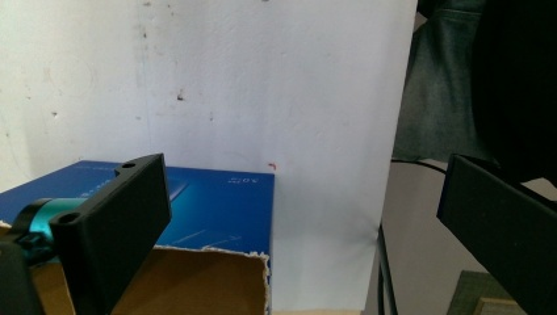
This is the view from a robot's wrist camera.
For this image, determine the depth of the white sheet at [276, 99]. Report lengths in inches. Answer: Around 13 inches.
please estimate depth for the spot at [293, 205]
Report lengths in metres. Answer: Looks like 0.37 metres.
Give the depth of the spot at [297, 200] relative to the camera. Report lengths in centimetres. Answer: Depth: 37 centimetres.
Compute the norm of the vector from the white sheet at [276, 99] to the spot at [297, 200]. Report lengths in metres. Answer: Looks like 0.13 metres.
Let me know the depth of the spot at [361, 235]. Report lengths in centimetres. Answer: I'd estimate 38 centimetres.
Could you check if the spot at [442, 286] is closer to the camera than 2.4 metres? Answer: Yes.
